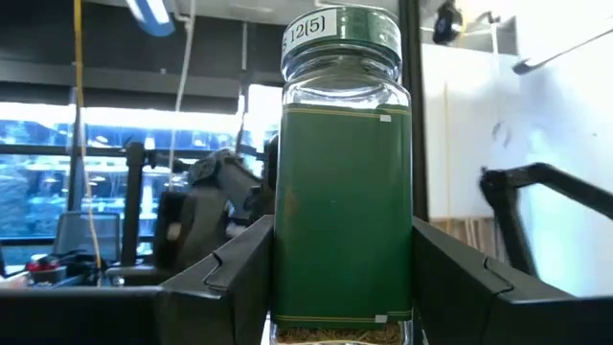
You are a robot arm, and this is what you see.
Operator: Robot, how far are your fingertips from the jar @ x=341, y=274?
Robot: 23 mm
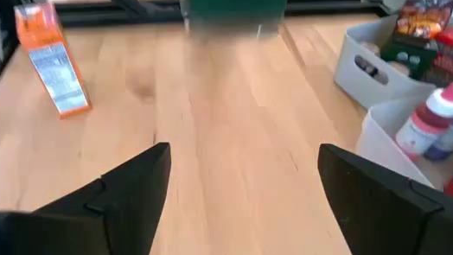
Operator: Robot, how far are your fingertips from the orange box @ x=42, y=40?
Options: 290 mm | 468 mm
Robot: 290 mm
